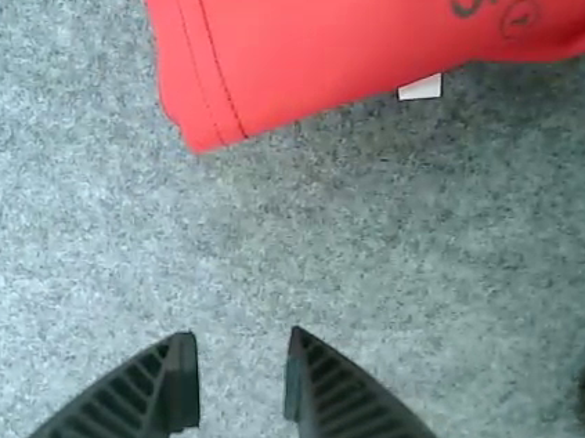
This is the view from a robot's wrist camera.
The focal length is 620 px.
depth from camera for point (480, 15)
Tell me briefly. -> 17.4 centimeters, roughly.
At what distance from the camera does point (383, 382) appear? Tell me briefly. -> Roughly 24.4 centimeters from the viewpoint.
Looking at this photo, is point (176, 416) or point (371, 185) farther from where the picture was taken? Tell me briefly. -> point (371, 185)
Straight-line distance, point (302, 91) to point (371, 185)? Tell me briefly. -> 7.0 centimeters or so.
